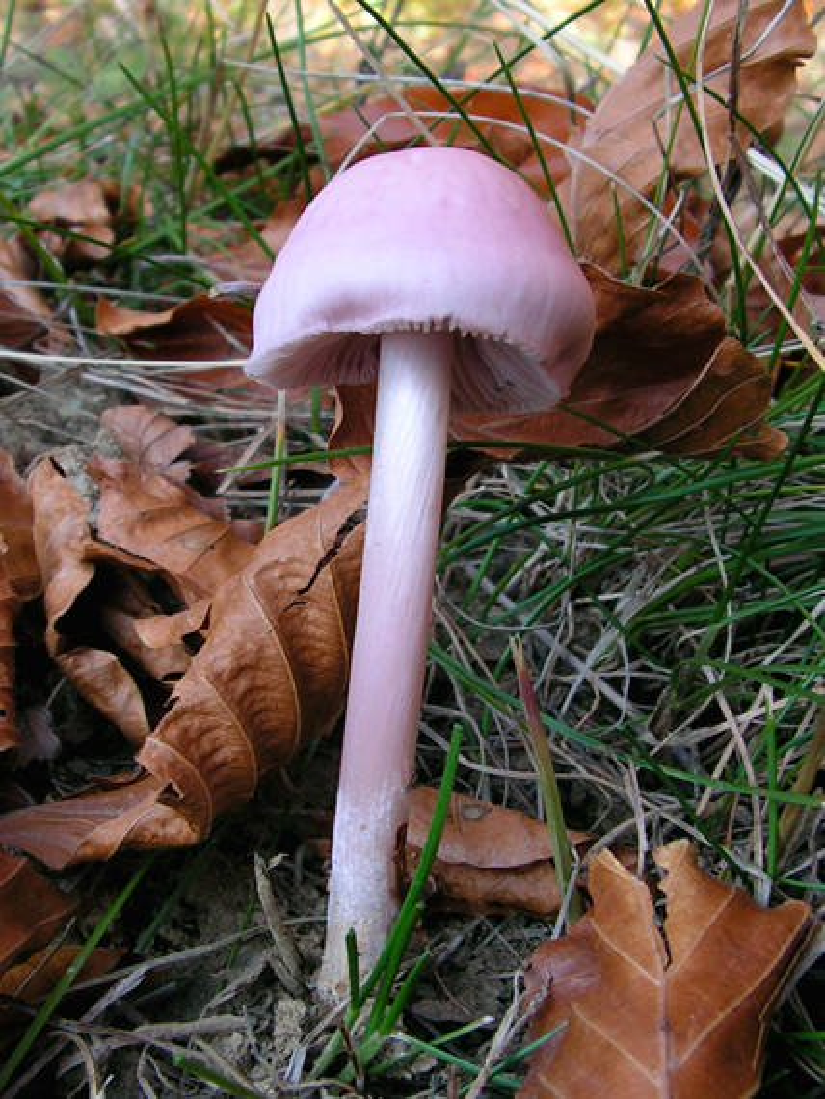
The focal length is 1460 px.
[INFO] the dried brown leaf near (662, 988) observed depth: 0.155 m
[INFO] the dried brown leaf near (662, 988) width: 0.036 m
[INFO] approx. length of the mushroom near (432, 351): 0.095 m
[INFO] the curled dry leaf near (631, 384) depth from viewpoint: 0.201 m
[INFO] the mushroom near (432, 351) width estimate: 0.034 m
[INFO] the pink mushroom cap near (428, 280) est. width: 0.034 m
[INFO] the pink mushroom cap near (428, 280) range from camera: 0.148 m
